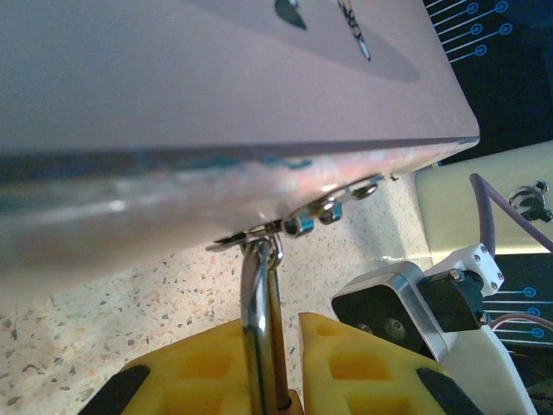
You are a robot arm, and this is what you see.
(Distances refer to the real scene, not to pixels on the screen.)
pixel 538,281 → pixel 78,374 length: 68.4 centimetres
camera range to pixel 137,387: 5.6 centimetres
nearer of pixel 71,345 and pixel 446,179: pixel 71,345
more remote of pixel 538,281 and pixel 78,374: pixel 538,281
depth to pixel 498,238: 39.6 centimetres
